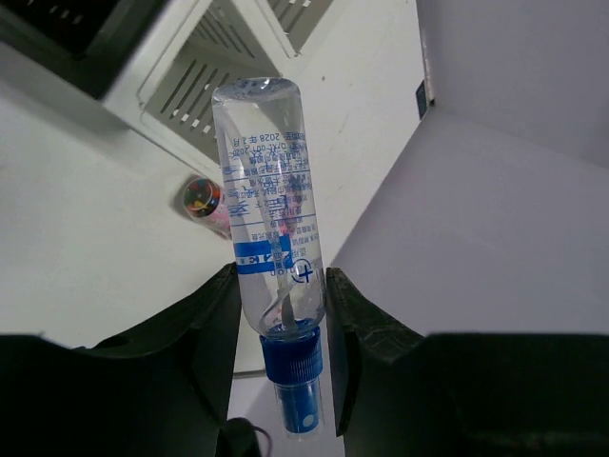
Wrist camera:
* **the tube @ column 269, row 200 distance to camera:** 12.6 cm
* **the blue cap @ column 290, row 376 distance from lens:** 13.5 cm
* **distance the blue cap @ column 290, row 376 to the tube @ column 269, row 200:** 6.4 cm
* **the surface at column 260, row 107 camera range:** 12.3 cm
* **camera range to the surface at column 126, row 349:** 6.6 cm
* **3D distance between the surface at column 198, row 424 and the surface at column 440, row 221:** 81.1 cm
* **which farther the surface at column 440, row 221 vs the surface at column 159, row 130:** the surface at column 440, row 221
